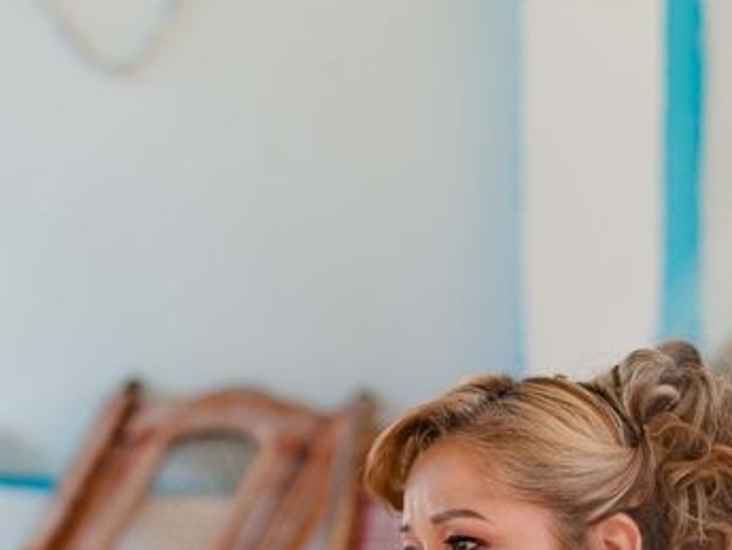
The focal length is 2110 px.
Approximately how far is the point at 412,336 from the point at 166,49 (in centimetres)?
89

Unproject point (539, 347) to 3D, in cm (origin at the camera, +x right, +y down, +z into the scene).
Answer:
(32, 13, 391)

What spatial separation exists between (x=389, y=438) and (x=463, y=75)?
2.55 metres

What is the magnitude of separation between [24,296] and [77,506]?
0.61 meters

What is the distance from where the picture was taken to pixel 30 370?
15.8ft

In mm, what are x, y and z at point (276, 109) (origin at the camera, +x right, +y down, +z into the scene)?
(-189, -350, 4464)

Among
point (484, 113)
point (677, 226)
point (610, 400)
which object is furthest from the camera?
point (484, 113)

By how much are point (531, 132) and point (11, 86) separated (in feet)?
4.82

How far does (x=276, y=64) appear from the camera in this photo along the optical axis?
4.46 meters

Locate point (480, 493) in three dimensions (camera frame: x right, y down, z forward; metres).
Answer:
(0.09, 0.17, 1.61)

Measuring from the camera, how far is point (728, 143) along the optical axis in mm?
3347

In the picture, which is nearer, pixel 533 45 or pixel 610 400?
pixel 610 400

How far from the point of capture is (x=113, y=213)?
4.71 meters

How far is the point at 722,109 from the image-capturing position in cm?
336

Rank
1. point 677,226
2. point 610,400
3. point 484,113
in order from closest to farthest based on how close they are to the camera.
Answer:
point 610,400
point 677,226
point 484,113

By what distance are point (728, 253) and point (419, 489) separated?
5.89ft

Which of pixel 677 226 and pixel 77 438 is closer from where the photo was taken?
pixel 677 226

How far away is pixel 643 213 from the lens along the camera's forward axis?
361 centimetres

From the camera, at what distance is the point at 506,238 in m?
4.14

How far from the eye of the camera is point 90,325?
4745 millimetres

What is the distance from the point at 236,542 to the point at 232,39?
109 cm

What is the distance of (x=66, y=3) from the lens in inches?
188

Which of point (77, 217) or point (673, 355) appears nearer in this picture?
point (673, 355)
